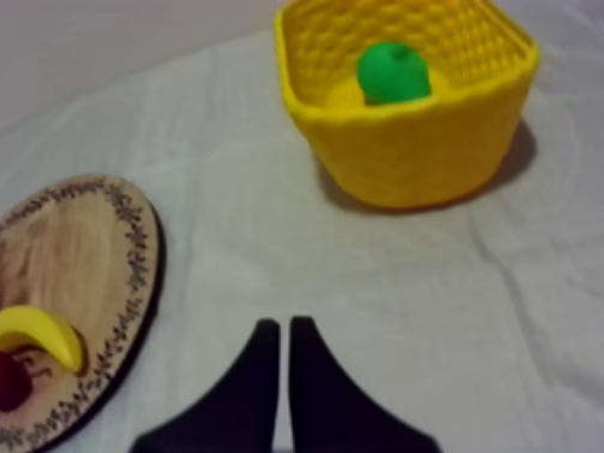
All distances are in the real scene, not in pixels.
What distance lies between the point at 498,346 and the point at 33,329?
342 millimetres

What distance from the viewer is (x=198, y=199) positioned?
0.418 m

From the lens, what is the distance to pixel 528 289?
0.279m

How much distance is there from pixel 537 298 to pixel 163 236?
0.302 metres

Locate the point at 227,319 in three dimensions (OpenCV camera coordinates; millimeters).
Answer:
(-53, 66, 326)

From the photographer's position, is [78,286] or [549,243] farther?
[78,286]

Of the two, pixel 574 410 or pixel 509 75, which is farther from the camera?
pixel 509 75

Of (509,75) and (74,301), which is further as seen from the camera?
(74,301)

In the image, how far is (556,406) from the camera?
8.88 inches

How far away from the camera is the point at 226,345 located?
1.025 feet

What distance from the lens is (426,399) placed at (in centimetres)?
25.3

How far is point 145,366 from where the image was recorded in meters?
0.316

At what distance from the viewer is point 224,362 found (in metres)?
0.305

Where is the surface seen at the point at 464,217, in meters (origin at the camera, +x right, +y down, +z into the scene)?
(0.119, -0.007, 0.331)

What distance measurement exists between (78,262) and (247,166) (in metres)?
0.184

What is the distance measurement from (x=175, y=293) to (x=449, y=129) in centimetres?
23.3

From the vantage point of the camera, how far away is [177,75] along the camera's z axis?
1.949ft

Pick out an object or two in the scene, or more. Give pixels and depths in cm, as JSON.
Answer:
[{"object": "pear", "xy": [392, 72], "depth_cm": 37.2}, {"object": "basket", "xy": [415, 148], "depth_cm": 29.0}]
